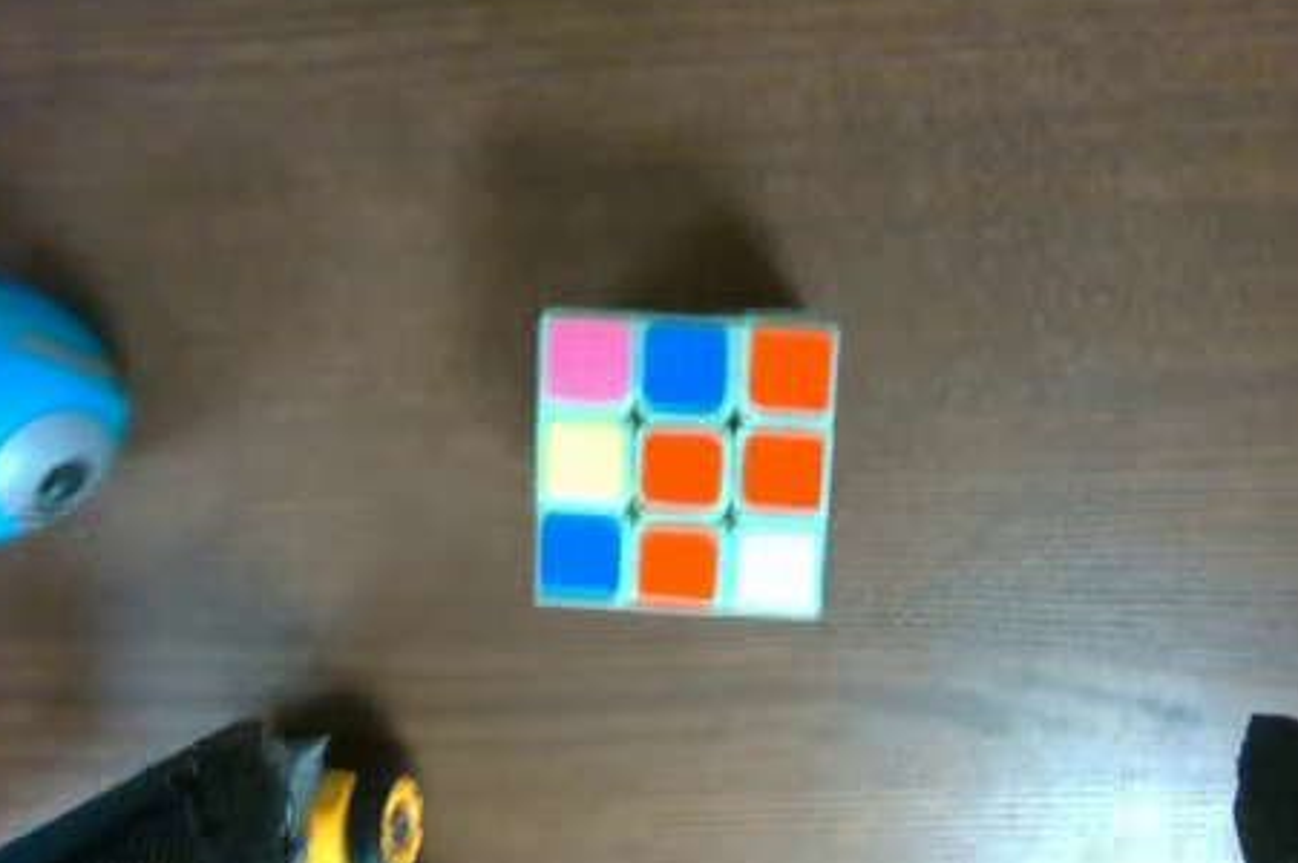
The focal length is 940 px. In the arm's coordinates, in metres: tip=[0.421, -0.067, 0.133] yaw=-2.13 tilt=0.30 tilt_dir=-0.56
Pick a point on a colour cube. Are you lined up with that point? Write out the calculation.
Colour cube: at (683, 438)
Where the gripper would land: (739, 558)
Error right in the picture ≈ -0.011 m
Error up in the picture ≈ 0.023 m
Picture right, in the arm's axes = (cos(yaw), sin(yaw)) = (cos(-2.13), sin(-2.13)) = (-0.531, -0.848)
Picture up, in the arm's axes = (-sin(yaw), cos(yaw)) = (0.848, -0.531)
Move = error right × picture right + error up × picture up = -0.011 × (-0.531, -0.848) + 0.023 × (0.848, -0.531) = (0.025, -0.003) m
Goal = tip + move = (0.421, -0.067) + (0.025, -0.003) = (0.446, -0.070) m
Length of the move = √(0.025² + (-0.003)²) = 0.025 m
Lined up (within 0.02 m)? 0.025 ≥ 0.02, so no
